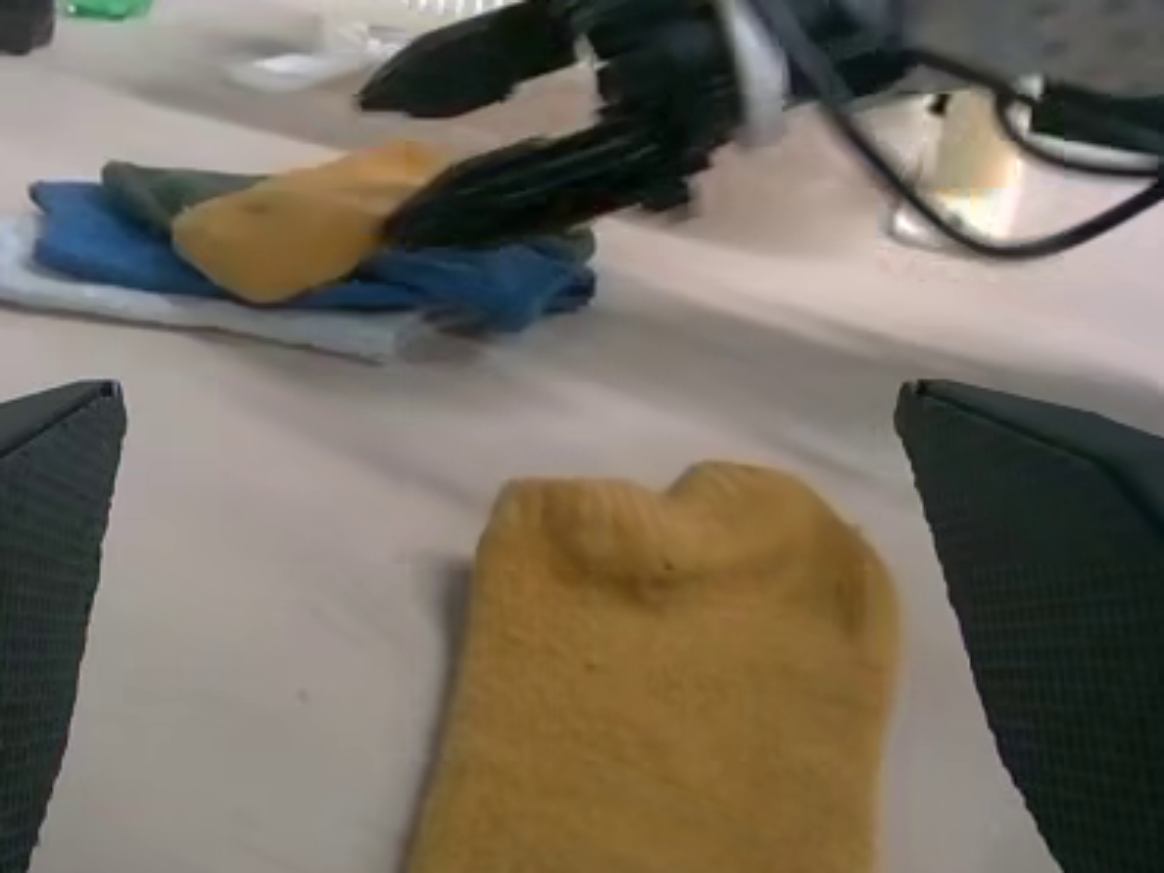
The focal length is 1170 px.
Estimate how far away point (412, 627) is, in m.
0.252
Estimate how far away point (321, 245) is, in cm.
37.0
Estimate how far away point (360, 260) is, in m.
0.375
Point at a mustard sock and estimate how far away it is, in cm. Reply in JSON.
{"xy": [645, 850], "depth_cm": 18.8}
